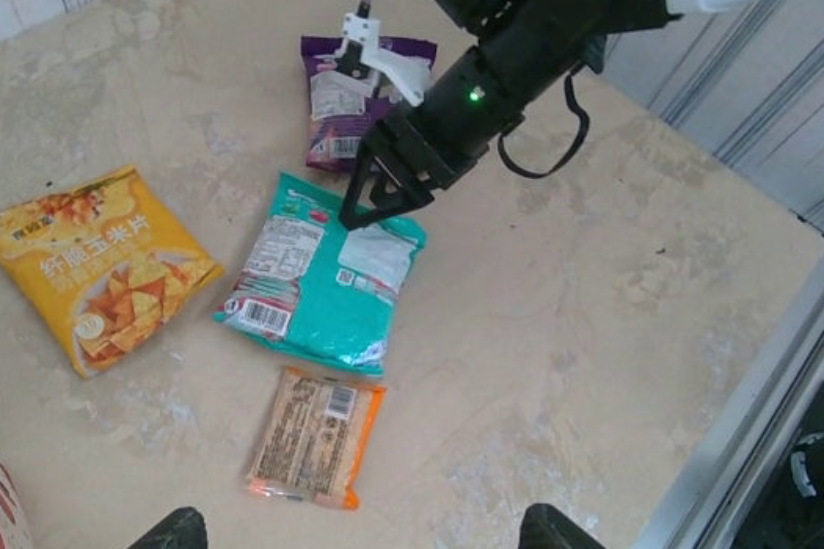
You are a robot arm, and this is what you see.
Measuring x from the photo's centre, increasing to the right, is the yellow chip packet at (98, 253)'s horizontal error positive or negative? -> Negative
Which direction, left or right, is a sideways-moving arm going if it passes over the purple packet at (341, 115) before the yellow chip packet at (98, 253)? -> Left
